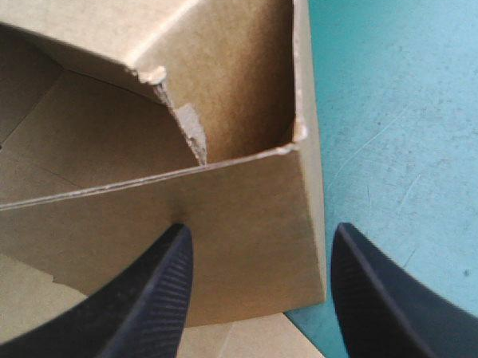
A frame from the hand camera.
Which way, and how far, should the hand shift sideways to be centered on the box seen at (105, 54) (centimetres)? A rough figure will do. -> left by 4 centimetres
In the wrist cam, what up/down offset separates the end effector's pointing axis from the box seen at (105, 54) (centimetres)? A rough figure will do. -> up by 6 centimetres
